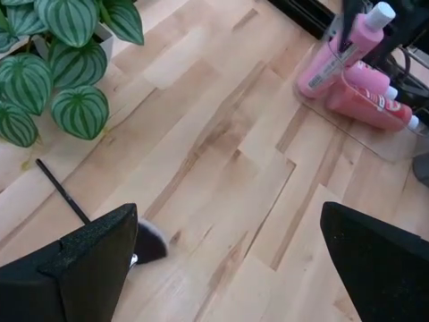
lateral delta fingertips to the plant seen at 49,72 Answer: left 6.5 inches
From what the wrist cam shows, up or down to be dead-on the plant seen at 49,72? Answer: up
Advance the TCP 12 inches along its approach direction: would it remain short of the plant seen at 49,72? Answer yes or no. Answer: no
